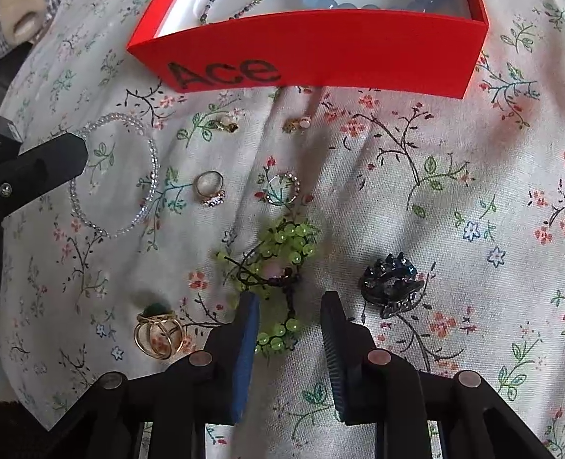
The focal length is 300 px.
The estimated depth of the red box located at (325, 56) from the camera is 0.124 m.
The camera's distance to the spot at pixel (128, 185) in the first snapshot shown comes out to 0.179 m.
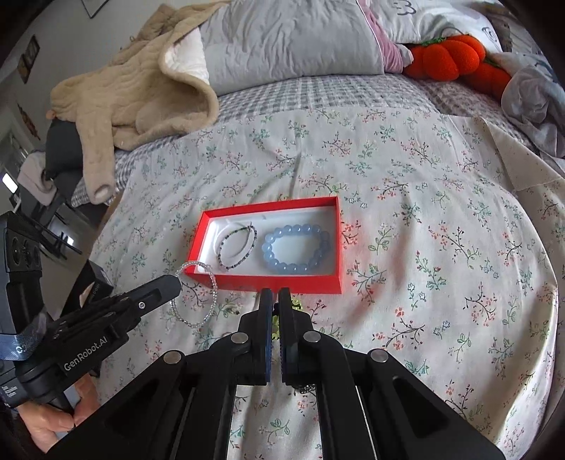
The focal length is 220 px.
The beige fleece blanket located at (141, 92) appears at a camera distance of 0.653 m.
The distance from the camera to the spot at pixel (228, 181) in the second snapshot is 0.419 m.
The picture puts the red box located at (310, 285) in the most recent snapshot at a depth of 0.213 m.
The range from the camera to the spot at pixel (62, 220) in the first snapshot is 0.189 m.
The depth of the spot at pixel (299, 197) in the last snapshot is 0.316 m.
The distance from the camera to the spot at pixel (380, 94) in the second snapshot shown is 0.386 m.
